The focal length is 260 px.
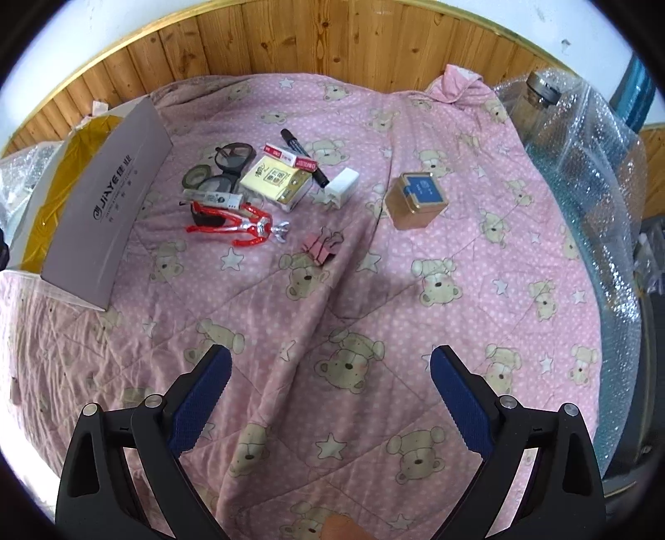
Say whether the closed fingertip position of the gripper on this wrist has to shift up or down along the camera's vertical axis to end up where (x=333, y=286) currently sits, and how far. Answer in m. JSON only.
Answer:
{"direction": "up", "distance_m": 0.026}

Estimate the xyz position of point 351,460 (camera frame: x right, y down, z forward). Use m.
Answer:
(0.021, 0.173, 0.194)

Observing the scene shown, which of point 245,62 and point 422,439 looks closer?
point 422,439

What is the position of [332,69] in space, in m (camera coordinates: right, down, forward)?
(0.005, -0.393, 0.372)

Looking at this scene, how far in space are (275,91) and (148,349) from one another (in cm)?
44.5

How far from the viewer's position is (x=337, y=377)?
0.740ft

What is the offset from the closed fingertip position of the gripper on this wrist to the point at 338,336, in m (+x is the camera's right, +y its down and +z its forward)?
(0.008, 0.022, 0.112)

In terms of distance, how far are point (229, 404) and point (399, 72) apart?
583 mm

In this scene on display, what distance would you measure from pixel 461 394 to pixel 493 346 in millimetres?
208

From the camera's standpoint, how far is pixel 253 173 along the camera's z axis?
0.29 metres

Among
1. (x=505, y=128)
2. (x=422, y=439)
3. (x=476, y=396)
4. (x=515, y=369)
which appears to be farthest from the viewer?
(x=505, y=128)

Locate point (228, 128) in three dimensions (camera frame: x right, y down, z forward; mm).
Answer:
(-167, -243, 351)

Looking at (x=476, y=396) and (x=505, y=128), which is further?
(x=505, y=128)

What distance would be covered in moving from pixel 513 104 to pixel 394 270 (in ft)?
1.42

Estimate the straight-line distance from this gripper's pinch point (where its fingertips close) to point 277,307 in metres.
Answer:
0.13

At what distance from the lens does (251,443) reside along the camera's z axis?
0.18 m

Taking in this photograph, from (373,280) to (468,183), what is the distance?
0.706 ft

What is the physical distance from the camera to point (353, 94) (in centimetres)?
38.0

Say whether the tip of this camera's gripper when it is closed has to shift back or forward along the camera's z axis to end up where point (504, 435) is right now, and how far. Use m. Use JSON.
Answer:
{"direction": "back", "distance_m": 0.080}

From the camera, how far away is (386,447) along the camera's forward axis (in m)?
0.20

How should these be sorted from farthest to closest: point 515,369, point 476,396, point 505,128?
point 505,128 → point 515,369 → point 476,396

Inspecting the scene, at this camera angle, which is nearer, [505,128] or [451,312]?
[451,312]

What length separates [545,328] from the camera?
23.8cm

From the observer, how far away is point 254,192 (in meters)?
0.31

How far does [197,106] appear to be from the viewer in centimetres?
36.6

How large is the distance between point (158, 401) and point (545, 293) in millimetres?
397

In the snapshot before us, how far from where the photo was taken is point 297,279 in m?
0.26
